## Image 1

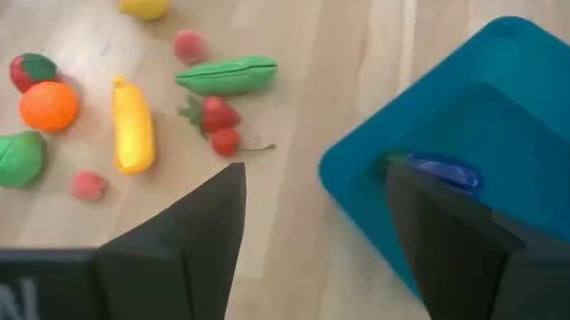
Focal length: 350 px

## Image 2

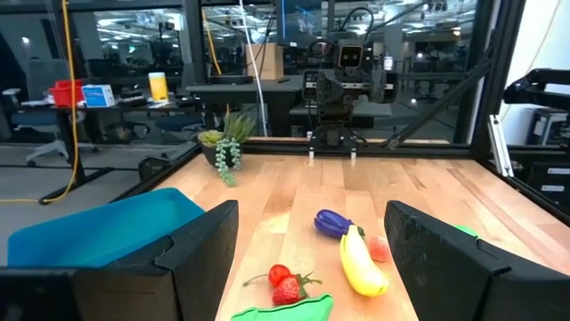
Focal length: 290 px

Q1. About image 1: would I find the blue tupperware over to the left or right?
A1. Right

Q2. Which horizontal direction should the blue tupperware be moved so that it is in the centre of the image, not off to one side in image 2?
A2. Right

